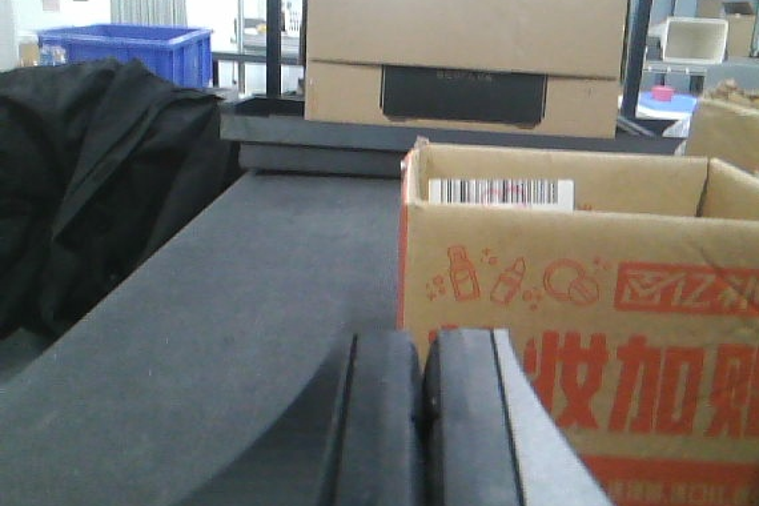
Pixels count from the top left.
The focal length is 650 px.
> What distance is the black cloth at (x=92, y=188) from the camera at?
around 1.132 metres
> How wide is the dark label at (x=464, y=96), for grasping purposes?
around 0.074 metres
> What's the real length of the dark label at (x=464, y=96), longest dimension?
around 0.234 metres
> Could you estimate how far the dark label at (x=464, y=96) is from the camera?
around 0.956 metres
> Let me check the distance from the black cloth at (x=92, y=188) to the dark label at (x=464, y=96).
around 0.661 metres
